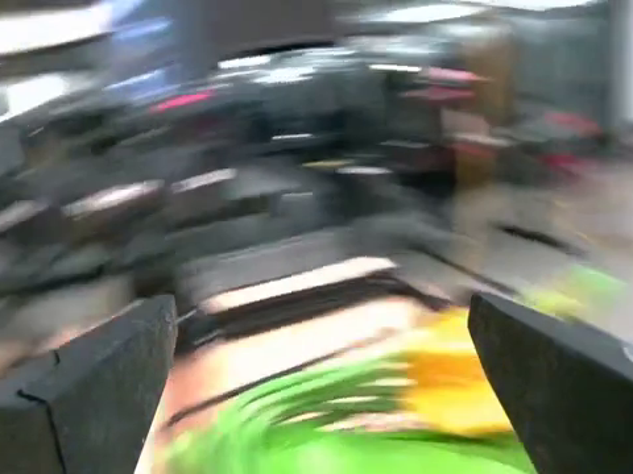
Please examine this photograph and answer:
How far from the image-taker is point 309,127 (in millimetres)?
3512

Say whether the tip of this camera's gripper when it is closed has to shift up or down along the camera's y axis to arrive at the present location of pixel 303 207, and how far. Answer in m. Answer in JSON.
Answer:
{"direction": "up", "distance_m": 0.270}

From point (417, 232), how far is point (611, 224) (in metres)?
1.376

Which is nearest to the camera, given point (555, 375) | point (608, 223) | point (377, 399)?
point (555, 375)

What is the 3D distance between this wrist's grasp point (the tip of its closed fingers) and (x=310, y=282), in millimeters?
630

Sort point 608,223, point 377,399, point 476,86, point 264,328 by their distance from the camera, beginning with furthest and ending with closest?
1. point 608,223
2. point 476,86
3. point 264,328
4. point 377,399

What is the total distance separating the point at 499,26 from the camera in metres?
3.629

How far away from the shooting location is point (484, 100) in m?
2.462

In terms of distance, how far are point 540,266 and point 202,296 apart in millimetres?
2536

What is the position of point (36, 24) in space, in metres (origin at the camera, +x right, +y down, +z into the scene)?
(-1.883, -1.432, 2.722)

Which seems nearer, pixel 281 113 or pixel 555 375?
pixel 555 375

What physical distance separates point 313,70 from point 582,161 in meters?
2.529

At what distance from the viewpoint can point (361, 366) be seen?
29.6cm

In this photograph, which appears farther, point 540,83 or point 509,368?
point 540,83

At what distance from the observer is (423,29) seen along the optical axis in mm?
3517

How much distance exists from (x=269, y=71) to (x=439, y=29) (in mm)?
1440

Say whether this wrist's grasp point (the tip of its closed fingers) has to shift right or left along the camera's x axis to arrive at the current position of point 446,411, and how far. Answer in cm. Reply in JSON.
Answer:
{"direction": "right", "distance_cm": 7.0}

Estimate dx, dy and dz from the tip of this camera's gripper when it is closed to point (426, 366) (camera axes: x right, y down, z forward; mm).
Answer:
(63, 60, 153)

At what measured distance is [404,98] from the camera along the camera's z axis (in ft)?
7.180

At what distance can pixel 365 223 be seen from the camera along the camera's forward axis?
2669 mm

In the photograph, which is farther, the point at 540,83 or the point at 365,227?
the point at 540,83

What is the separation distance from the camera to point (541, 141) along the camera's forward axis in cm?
264.0

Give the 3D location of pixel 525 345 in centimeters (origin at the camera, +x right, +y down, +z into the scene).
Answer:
(4.2, 2.2, 8.8)

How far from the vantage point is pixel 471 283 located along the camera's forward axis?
2.529 meters

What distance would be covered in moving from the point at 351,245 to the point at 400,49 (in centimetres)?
165.7

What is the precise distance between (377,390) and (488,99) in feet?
8.280

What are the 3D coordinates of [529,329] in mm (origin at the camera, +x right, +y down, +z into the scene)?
(42, 18, 87)
